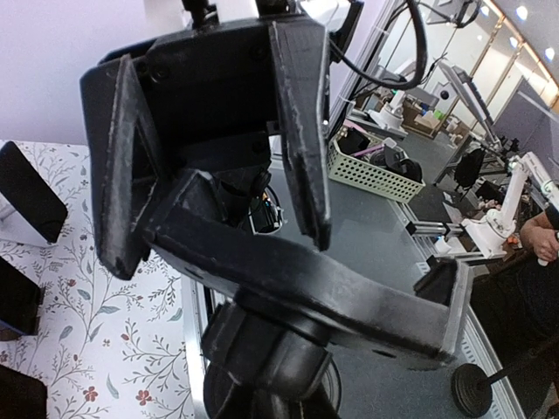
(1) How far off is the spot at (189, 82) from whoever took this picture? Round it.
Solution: 11 cm
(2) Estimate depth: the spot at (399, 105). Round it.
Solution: 118 cm
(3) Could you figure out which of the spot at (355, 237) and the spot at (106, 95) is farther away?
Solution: the spot at (355, 237)
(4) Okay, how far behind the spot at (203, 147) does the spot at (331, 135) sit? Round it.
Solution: 58 cm
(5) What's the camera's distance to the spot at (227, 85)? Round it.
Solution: 11 cm
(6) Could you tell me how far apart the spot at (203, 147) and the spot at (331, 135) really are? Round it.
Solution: 63 cm
